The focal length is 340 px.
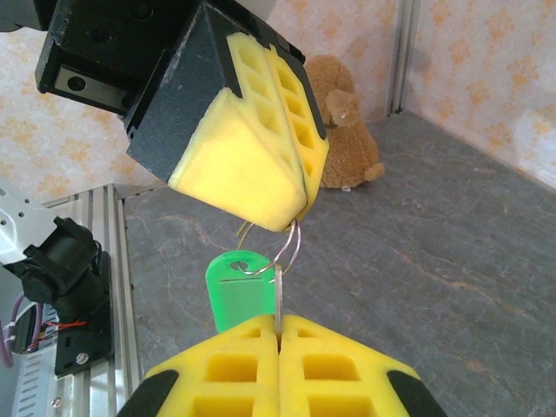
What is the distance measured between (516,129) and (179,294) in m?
0.66

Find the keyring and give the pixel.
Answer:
(292, 248)

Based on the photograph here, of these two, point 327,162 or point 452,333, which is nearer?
point 452,333

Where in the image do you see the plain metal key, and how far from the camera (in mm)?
(278, 295), 91 mm

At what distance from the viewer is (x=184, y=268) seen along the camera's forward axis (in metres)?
0.54

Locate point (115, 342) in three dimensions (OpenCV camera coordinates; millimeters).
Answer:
(-222, 183, 449)

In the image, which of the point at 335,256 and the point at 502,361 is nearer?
the point at 502,361

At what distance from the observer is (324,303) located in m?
0.47

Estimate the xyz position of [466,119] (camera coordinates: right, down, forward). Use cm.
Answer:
(40.0, -18.6, 72.7)

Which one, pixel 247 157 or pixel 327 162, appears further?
pixel 327 162

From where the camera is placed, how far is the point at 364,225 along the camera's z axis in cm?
56.9

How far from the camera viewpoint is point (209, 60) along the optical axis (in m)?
0.10

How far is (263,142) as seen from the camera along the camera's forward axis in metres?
0.09

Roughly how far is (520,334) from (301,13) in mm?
663

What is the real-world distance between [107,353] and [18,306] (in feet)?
0.61

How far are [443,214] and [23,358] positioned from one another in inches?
25.89

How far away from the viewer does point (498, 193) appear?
1.957 feet

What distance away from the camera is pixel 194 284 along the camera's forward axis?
51.2 centimetres

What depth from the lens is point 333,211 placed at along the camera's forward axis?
603 mm
